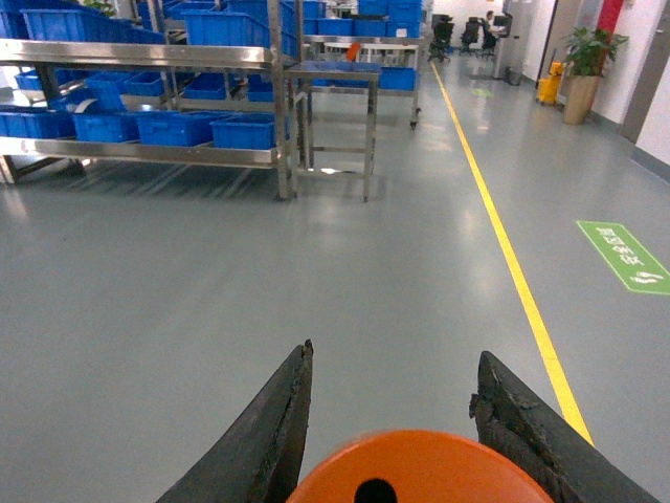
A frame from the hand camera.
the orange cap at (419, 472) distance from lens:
7 centimeters.
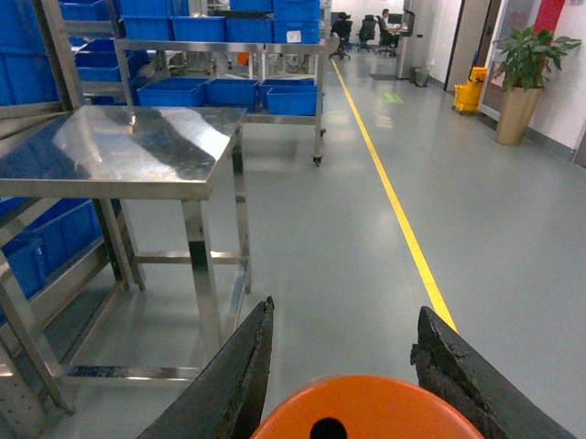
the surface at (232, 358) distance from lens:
8 centimeters.
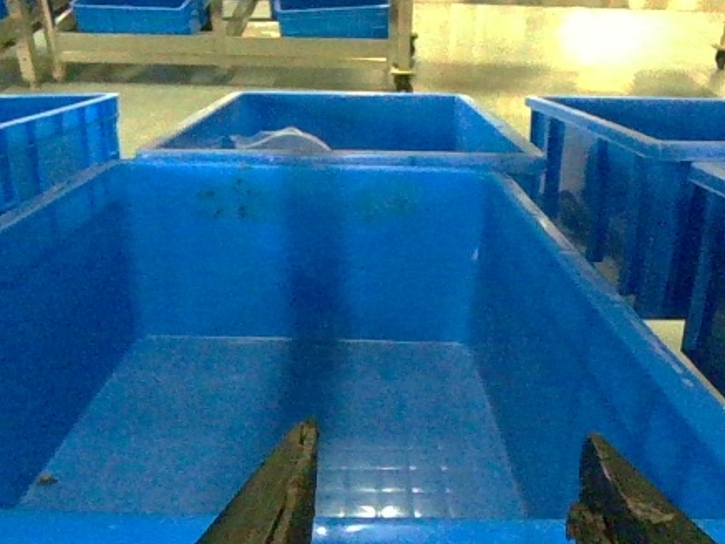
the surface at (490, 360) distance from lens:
50 centimeters.
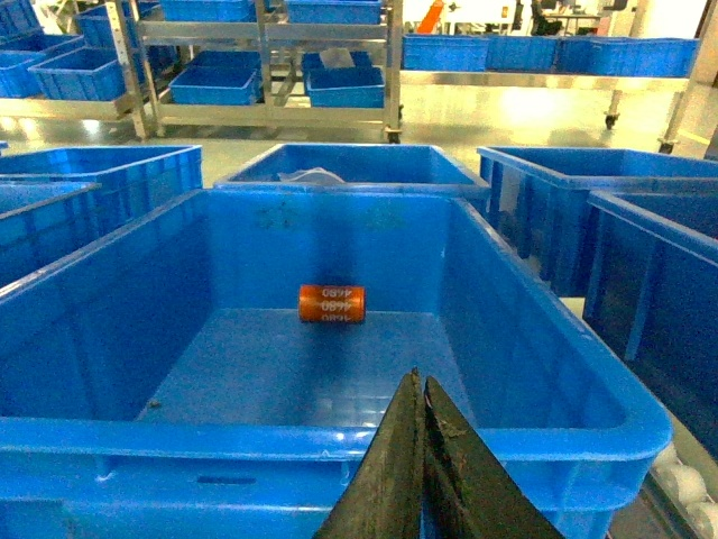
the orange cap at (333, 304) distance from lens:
54 centimeters.
